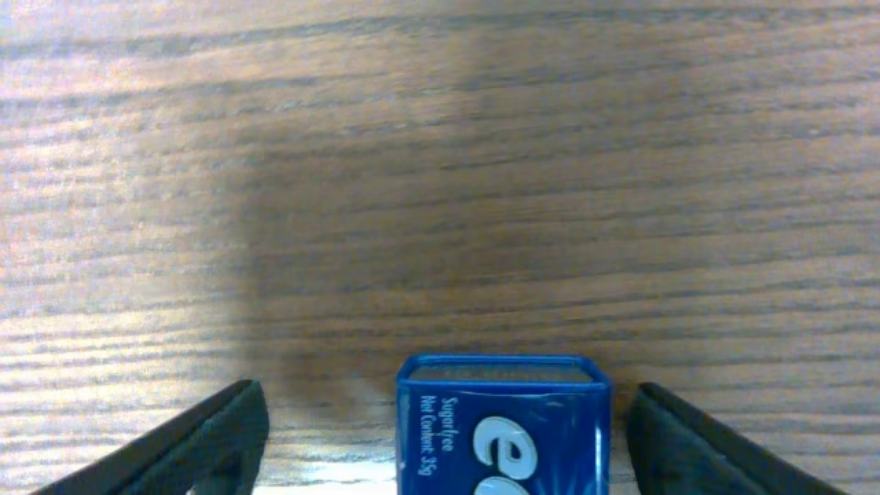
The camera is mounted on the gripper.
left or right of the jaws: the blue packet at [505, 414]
Right
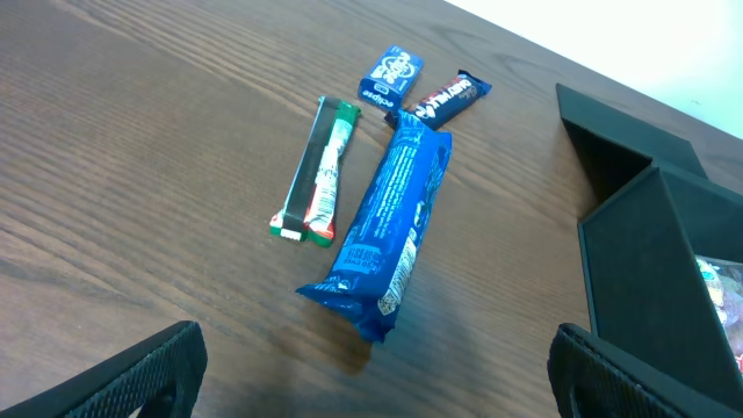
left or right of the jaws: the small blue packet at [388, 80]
Right
